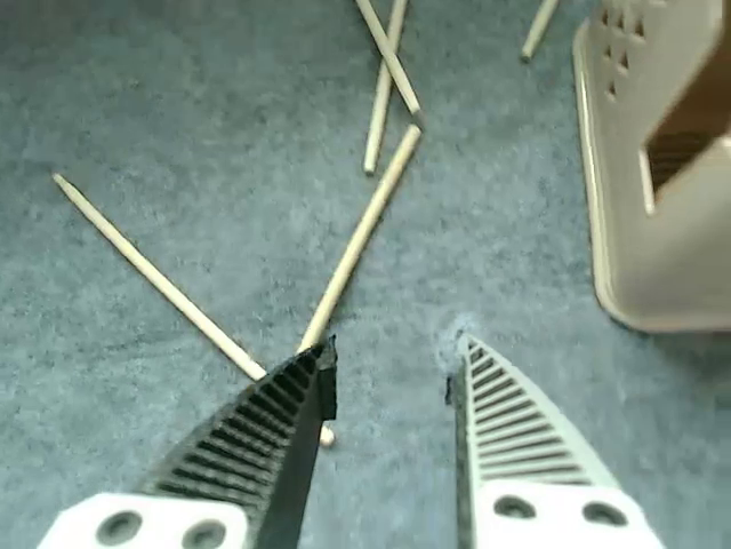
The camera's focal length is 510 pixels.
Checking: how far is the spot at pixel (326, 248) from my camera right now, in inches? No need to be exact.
around 9 inches
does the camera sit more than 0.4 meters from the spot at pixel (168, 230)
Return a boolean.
false
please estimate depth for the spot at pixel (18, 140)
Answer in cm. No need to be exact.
around 27 centimeters
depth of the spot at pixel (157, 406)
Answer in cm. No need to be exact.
around 22 centimeters
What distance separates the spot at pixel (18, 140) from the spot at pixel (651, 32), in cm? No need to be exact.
around 29 centimeters
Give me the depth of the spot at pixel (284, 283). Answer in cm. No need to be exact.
around 22 centimeters
